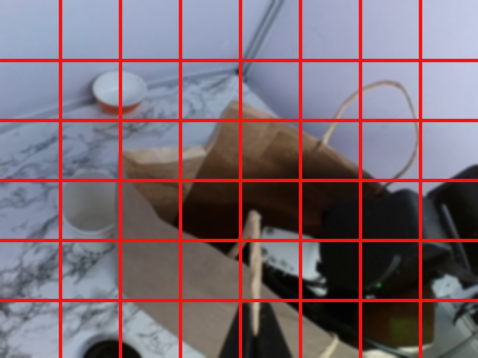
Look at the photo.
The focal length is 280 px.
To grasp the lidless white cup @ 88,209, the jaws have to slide left.
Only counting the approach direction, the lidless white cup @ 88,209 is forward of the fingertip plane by 23 cm.
